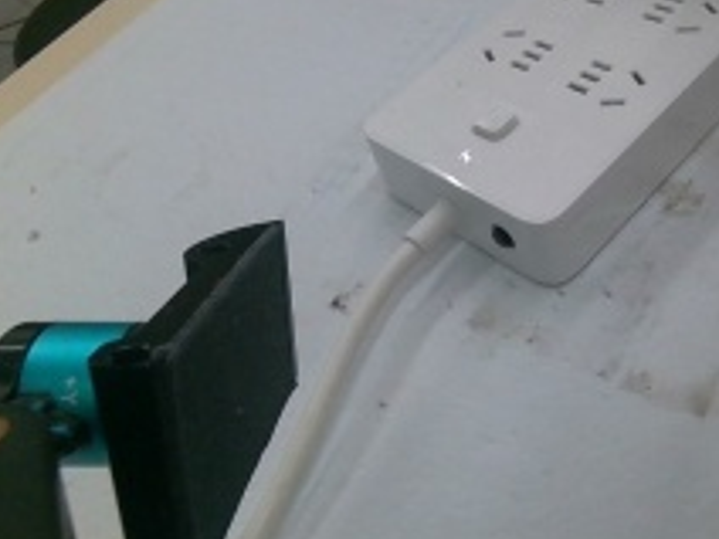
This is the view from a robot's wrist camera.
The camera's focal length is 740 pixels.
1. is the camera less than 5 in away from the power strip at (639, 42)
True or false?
False
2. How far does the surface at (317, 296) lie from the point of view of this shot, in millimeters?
252 mm
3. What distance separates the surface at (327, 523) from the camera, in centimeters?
19.5 cm
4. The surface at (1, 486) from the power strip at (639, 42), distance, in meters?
0.232 m
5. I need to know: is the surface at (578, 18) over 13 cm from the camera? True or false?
True
